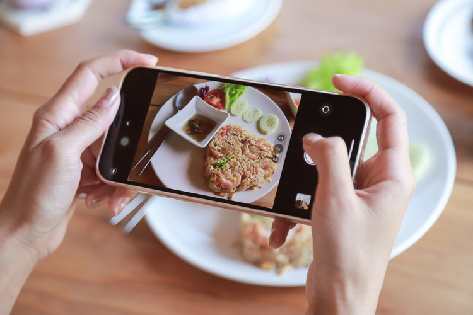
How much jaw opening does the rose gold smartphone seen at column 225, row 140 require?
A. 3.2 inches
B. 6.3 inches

A.

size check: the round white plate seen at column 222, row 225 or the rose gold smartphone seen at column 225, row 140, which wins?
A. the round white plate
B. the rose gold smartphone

A.

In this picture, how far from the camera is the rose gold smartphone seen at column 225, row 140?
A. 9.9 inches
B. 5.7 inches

A.

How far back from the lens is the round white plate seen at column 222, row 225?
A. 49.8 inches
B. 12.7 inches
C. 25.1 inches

B.

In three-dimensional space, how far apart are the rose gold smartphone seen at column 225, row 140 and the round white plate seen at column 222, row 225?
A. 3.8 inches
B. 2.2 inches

A.

